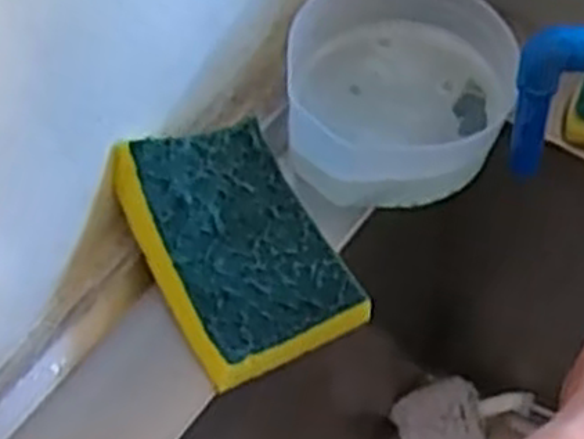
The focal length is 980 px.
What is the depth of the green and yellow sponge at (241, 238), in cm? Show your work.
Opposite edges: (141, 139), (267, 373)
Real size ~ 15.1 cm
Apparent size = sqrt((267 - 141)**2 + (373 - 139)**2) = 266 px
Distance = focal length * real size / apparent size = 980 * 15.1 / 266 = 55.6 cm
